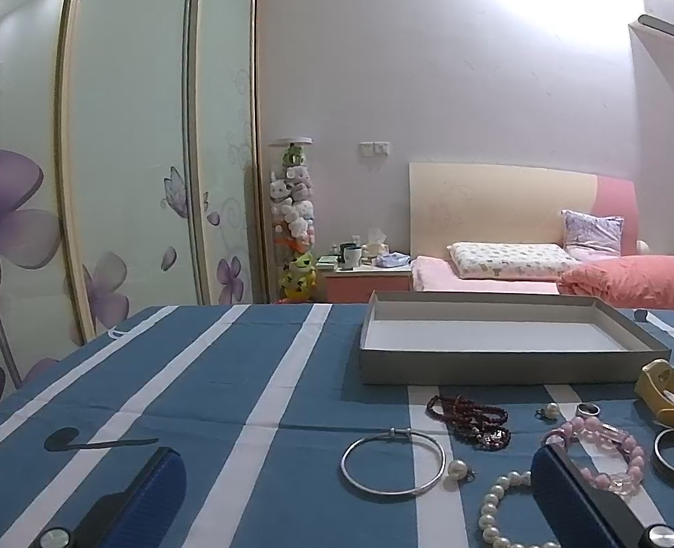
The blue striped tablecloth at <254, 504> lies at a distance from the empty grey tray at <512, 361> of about 9.9 inches.
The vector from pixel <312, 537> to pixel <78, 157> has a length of 43.2 inches.
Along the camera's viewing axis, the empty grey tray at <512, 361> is 13.6 inches out.
